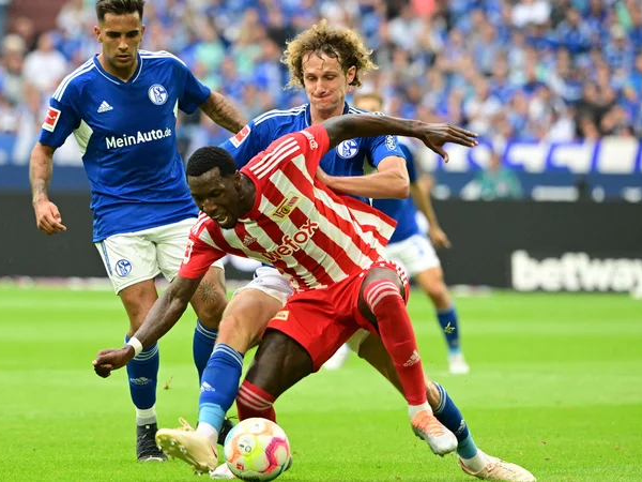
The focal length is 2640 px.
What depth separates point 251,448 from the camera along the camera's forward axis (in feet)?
39.7

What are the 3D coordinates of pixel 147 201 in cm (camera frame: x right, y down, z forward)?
(-105, -24, 1591)

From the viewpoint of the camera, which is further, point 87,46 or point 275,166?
point 87,46

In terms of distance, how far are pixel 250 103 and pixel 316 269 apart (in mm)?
35220

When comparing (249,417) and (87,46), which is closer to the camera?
(249,417)

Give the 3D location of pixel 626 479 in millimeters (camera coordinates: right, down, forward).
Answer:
(1578, 1230, 13655)

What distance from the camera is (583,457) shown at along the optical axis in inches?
602

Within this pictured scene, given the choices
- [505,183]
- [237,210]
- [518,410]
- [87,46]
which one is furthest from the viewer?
[87,46]

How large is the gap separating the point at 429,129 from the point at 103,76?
338 centimetres

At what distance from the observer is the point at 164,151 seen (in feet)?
52.7

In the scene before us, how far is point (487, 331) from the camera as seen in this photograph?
31.7 meters

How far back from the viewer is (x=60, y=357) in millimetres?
26380

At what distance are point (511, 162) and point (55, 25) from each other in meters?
15.2

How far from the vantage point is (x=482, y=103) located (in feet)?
162

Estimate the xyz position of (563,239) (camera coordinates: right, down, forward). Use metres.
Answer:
(3.72, -0.02, 40.58)

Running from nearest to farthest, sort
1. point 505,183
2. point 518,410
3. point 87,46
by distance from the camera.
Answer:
1. point 518,410
2. point 505,183
3. point 87,46

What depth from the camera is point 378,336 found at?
13.5m

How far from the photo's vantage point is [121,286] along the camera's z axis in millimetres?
15652

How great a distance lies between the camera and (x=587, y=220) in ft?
133

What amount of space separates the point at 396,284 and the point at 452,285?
28.4 m

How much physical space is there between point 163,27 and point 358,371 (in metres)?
28.1

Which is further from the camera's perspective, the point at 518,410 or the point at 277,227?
the point at 518,410

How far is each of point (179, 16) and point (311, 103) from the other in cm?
3925
